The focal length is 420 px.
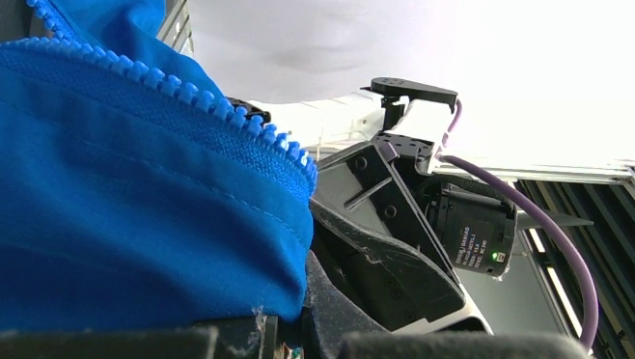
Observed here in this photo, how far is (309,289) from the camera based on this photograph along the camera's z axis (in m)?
0.095

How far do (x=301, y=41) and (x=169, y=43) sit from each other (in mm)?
229

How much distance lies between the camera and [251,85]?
79.3 cm

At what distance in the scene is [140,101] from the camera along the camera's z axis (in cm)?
7.9

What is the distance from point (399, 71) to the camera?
78.3 cm

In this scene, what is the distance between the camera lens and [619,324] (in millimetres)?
2734

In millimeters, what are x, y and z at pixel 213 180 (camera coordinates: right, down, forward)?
(-20, 0, 81)

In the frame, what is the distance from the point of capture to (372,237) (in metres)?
0.186

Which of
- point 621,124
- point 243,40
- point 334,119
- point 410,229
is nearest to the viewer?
point 410,229

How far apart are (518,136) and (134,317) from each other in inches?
37.19

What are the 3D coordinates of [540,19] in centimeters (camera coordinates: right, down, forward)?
(37.1, -26.5, 72.1)

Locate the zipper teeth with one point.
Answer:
(185, 90)

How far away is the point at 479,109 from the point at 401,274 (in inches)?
28.45

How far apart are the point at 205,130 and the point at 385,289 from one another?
151mm

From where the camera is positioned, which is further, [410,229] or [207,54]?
[207,54]

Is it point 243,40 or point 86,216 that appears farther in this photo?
point 243,40

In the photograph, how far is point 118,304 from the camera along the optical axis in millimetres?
81

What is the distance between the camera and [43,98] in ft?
0.255
